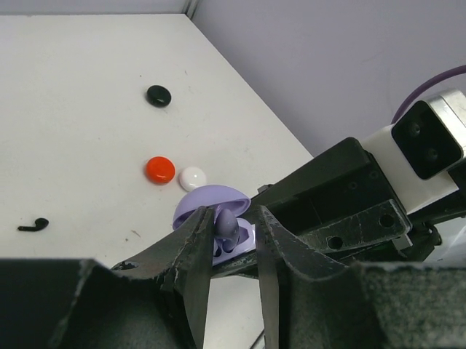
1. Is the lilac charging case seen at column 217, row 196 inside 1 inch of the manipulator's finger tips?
yes
